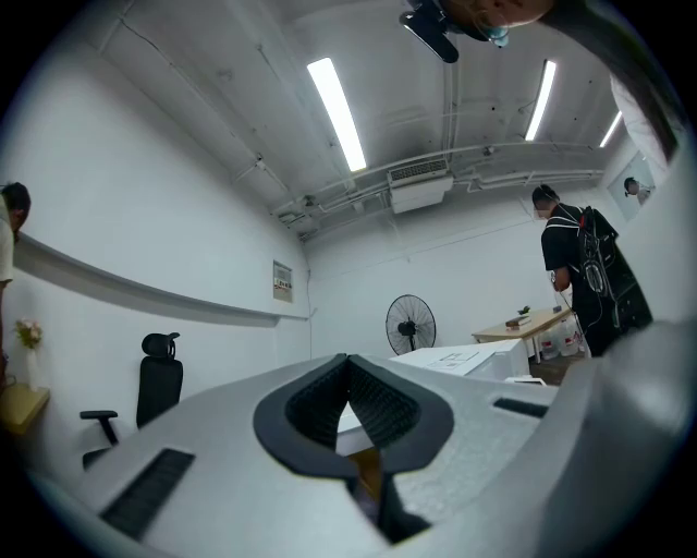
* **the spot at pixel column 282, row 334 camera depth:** 216.5 centimetres
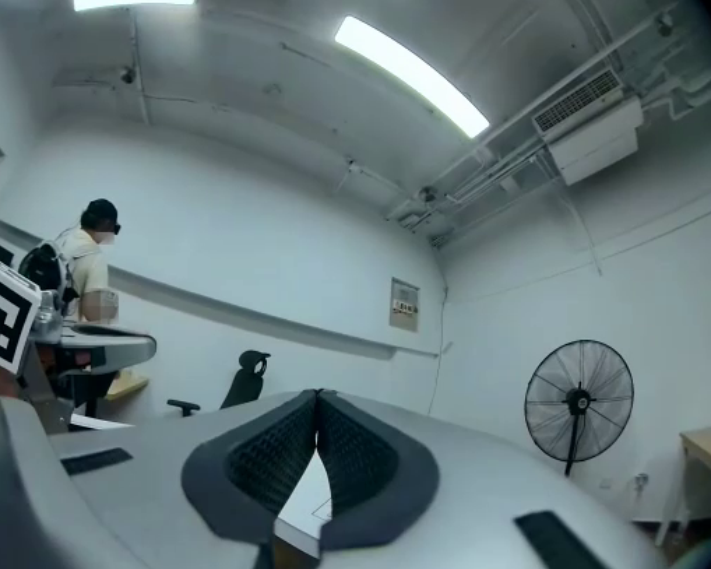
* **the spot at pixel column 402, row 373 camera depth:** 231.3 centimetres
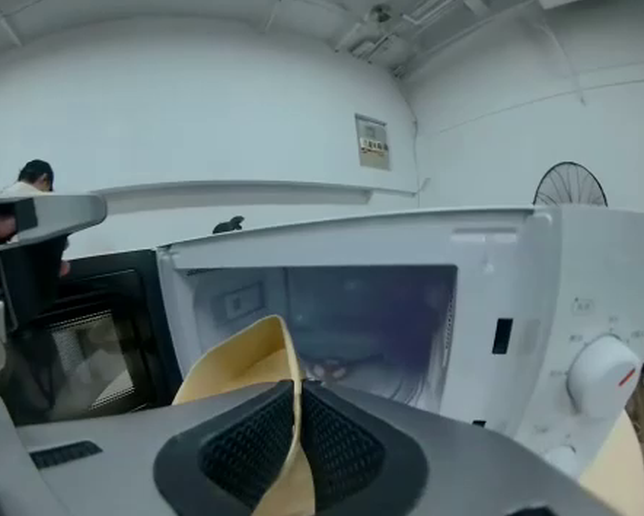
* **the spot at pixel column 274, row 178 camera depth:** 168.5 centimetres
